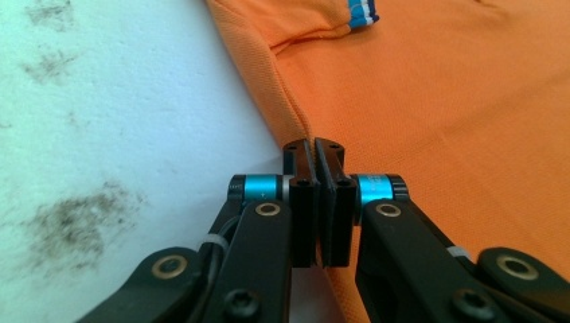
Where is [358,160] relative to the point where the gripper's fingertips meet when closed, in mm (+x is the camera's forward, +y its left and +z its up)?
(1, -19, 8)

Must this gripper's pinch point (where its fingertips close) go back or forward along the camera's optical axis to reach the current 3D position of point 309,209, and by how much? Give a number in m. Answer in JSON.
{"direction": "back", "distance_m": 0.031}

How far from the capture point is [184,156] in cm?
11.6

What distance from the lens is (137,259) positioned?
95 millimetres

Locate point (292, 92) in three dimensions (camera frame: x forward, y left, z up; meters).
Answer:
(0.117, -0.003, 0.028)

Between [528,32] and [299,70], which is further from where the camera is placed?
[528,32]

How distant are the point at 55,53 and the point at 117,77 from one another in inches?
1.22

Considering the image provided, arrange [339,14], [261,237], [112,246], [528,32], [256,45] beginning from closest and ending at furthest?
[261,237], [112,246], [256,45], [339,14], [528,32]

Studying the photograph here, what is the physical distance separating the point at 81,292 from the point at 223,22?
0.404 feet

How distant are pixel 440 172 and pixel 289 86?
7.1cm

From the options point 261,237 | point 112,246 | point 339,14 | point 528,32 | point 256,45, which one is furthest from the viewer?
point 528,32

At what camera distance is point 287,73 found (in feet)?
0.444

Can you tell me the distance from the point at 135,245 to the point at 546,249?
0.146m

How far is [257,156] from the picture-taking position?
4.76 inches

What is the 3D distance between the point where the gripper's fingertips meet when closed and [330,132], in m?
0.023

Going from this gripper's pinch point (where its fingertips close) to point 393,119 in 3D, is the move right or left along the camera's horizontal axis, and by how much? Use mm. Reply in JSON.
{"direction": "right", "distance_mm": 40}

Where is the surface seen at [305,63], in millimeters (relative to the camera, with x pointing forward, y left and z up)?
(144, -10, 48)

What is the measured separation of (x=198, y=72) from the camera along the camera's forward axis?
13.8 cm

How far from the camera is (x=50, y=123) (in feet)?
0.374

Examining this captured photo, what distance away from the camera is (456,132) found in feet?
0.447

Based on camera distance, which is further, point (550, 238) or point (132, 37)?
point (132, 37)

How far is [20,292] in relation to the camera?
0.086 metres

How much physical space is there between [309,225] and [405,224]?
0.026 metres

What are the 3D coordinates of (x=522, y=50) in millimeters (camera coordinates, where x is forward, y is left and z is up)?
(183, -150, 70)

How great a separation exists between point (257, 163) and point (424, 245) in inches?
2.88

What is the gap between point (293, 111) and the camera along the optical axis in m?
0.111

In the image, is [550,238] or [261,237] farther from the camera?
[550,238]
